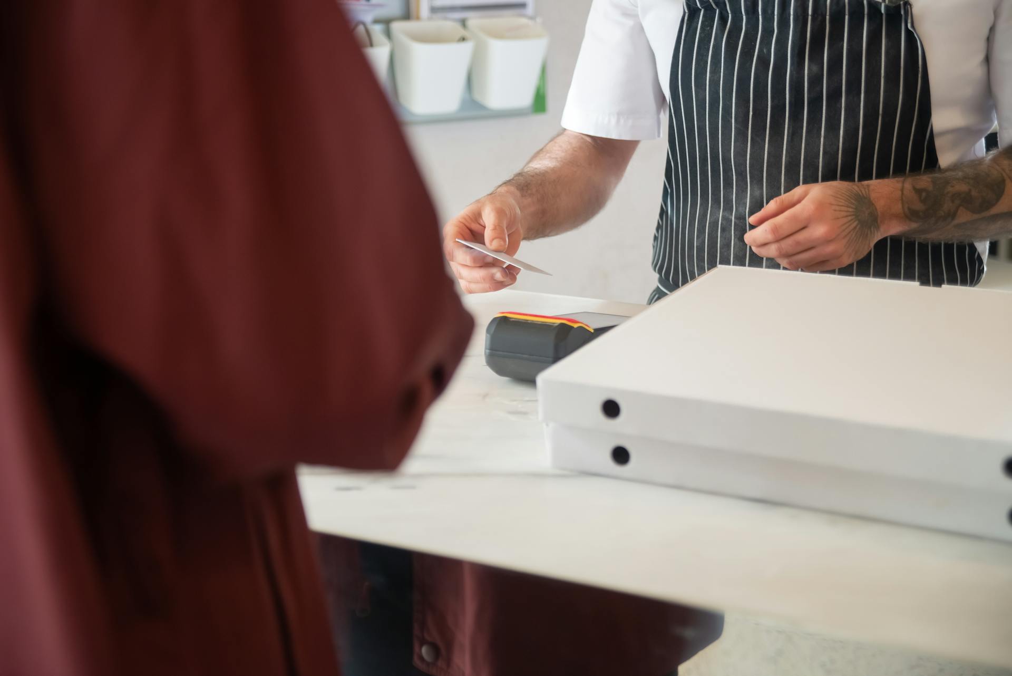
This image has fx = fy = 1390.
Prompt: The square white pot at pixel (430, 65) less wide than 0.3 m?
Response: Yes

Prompt: For my depth test, please say which of the square white pot at pixel (430, 65) and the white debit card at pixel (504, 257) is the farther object.
Response: square white pot

Prompt: I need the actual distance from the square white pot at pixel (430, 65) to the white debit card at pixel (504, 257), not the on-screen one. Use m. A rough figure will do. Leave out the unit.
Response: 0.8

